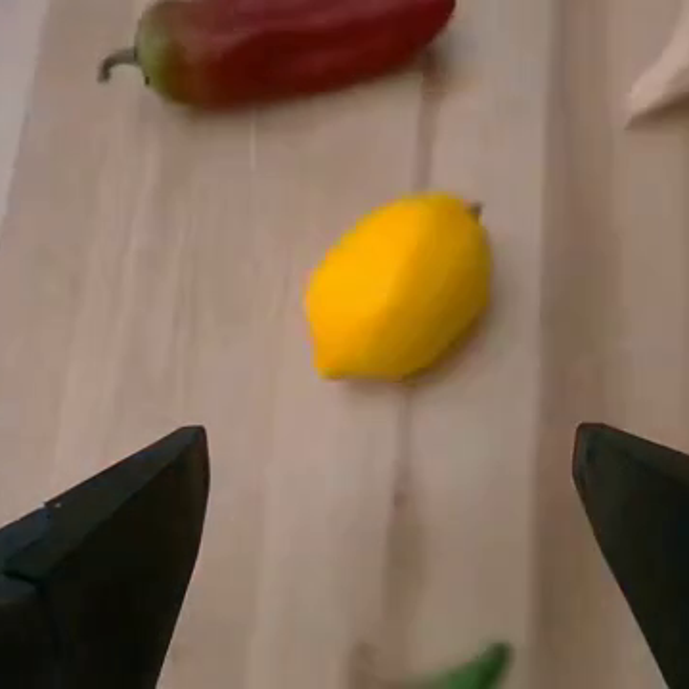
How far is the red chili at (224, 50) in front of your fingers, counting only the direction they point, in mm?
165 millimeters

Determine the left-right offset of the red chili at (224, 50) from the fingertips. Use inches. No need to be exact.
Left by 2 inches

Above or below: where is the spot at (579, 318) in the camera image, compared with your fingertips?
Above

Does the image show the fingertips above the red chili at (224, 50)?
No

